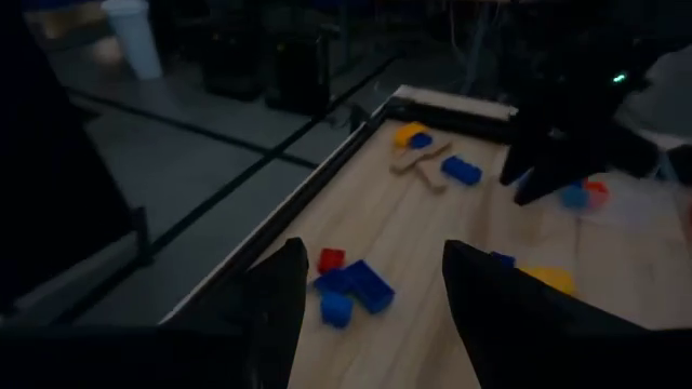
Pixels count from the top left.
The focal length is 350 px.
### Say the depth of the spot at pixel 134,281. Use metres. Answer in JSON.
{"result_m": 1.49}

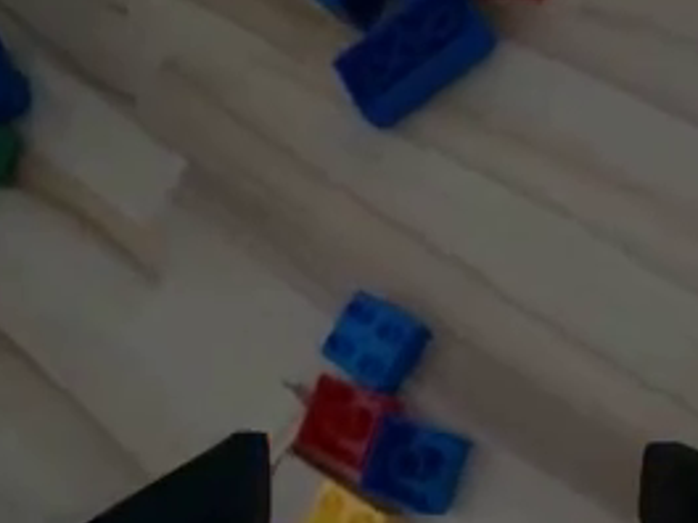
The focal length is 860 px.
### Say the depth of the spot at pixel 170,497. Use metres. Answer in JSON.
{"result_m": 0.08}

